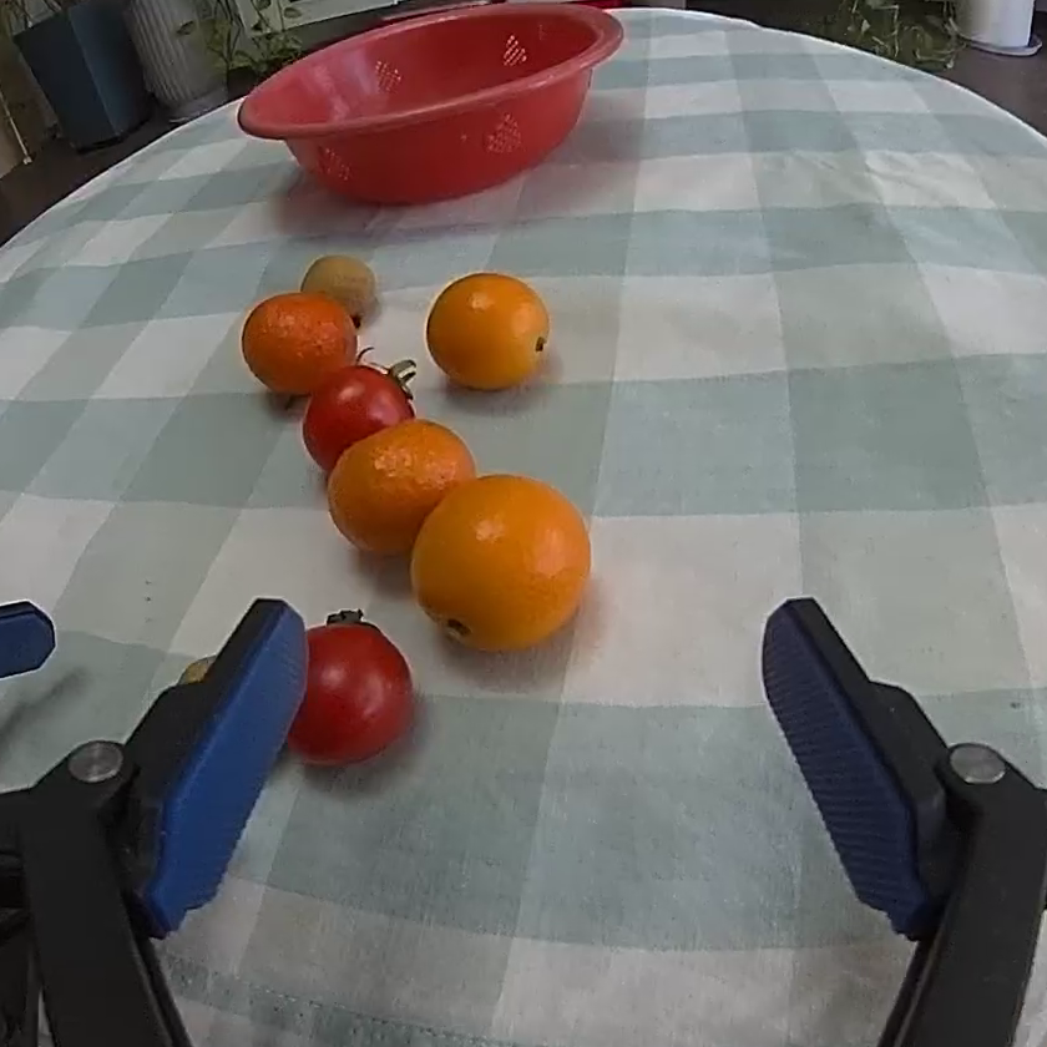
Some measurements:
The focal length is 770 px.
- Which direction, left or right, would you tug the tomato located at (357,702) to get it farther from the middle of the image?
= left
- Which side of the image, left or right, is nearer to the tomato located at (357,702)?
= left
